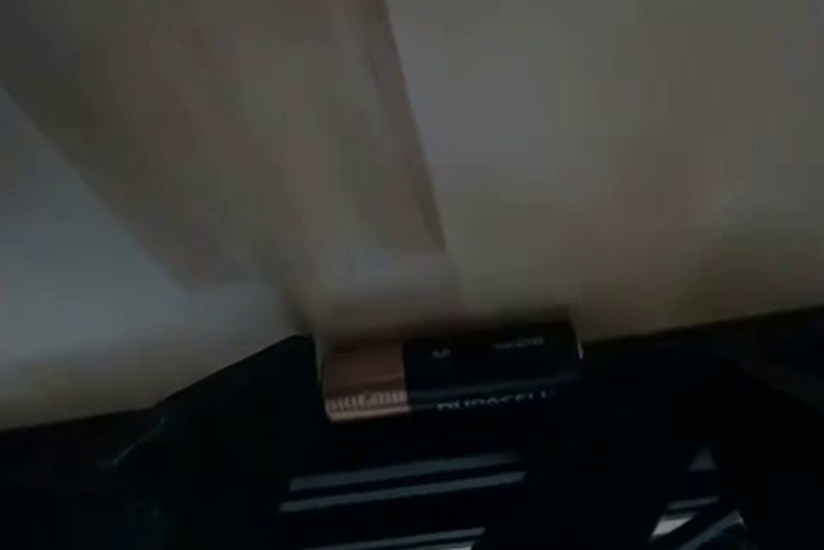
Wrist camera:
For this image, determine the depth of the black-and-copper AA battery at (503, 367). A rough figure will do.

Along the camera's viewing axis, the black-and-copper AA battery at (503, 367) is 10 cm out.

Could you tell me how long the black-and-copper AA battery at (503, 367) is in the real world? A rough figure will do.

The real-world length of the black-and-copper AA battery at (503, 367) comes to approximately 5 cm.

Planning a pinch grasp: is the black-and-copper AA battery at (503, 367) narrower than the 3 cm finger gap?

Yes.

